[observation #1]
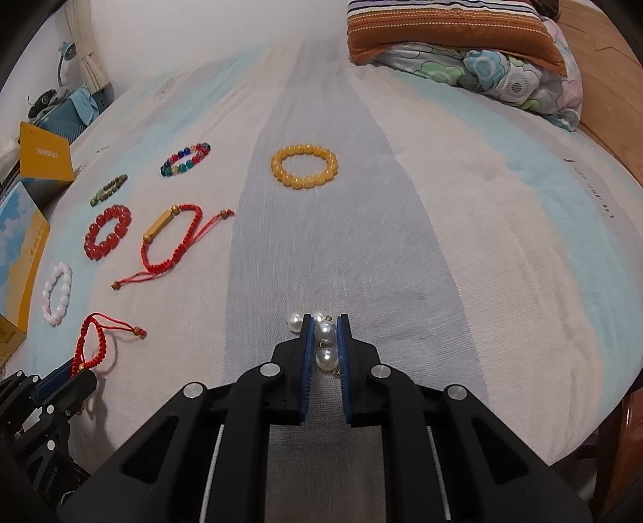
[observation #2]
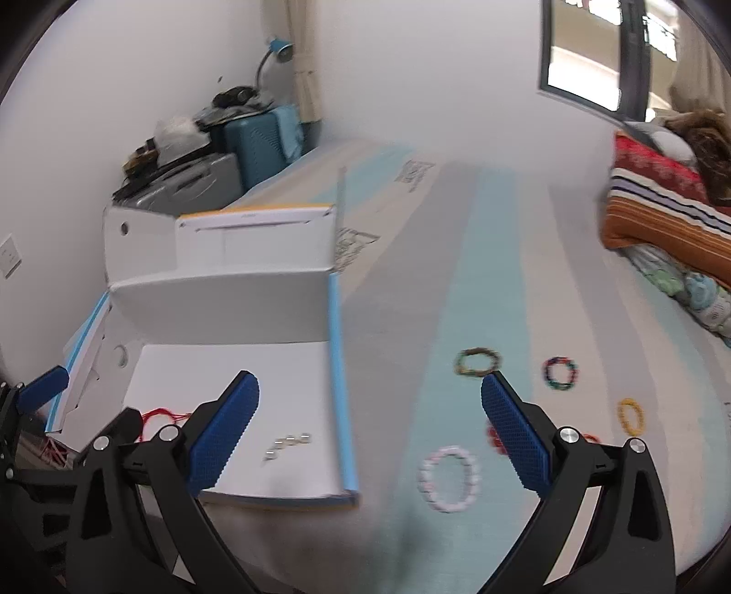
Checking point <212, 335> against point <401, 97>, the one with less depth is point <212, 335>.
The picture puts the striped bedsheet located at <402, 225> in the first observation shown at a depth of 17.6 centimetres.
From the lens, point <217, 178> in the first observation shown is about 21.8 centimetres away.
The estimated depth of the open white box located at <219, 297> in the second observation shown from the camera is 30.7 centimetres.
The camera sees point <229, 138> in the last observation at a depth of 81.5 centimetres.
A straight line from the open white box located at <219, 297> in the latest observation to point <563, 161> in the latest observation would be 127.9 centimetres long.
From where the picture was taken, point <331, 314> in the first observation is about 13.9 centimetres away.
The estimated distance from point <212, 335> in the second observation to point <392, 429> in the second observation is 26.8 centimetres.
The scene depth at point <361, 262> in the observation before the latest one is 15.9 centimetres.
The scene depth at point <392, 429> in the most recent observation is 28.7 centimetres.
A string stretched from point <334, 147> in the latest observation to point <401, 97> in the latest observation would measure 36.9 centimetres.
